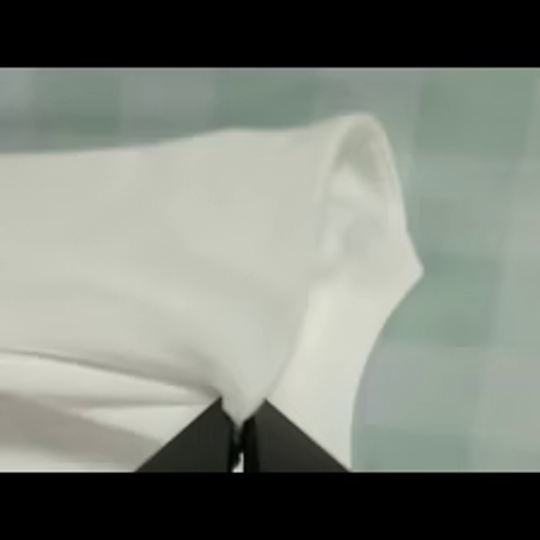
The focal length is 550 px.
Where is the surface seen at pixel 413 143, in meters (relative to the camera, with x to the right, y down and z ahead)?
(0.069, -0.060, 0.212)

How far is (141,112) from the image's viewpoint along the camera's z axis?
9.09 inches

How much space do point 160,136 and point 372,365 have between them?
0.428 ft

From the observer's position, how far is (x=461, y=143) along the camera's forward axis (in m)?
0.209

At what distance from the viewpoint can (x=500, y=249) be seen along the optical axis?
8.35 inches

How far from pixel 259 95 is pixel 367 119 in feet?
0.144

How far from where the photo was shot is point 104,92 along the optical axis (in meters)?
0.233

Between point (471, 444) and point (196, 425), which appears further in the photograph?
point (471, 444)

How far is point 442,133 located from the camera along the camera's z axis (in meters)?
0.210

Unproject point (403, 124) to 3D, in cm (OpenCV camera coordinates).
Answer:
(6.5, -6.8, 21.2)

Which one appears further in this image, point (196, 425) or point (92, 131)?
point (92, 131)

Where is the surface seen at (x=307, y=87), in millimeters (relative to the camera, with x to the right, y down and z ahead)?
(29, -84, 217)

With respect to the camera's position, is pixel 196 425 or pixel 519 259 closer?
pixel 196 425

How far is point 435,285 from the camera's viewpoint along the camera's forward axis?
0.219 metres

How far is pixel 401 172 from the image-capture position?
215mm

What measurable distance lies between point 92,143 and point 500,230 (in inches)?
6.64

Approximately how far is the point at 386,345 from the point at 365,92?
3.96 inches

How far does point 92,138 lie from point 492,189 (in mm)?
163

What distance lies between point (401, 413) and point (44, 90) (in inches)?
8.02

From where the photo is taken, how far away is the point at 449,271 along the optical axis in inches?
8.53

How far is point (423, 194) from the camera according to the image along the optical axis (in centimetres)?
21.4
